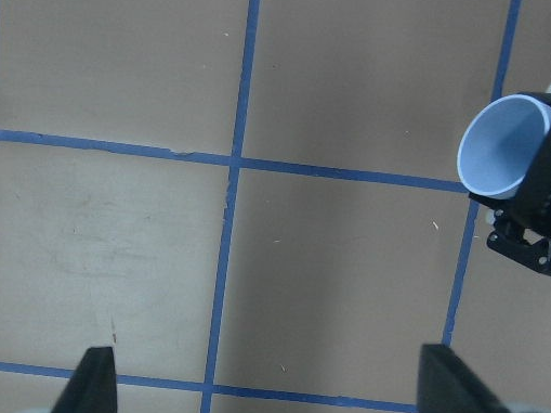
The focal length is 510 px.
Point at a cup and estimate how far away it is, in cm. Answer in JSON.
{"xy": [503, 138], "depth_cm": 36.8}
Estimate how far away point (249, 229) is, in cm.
50.2
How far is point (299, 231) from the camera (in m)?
0.503
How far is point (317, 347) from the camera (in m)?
0.525
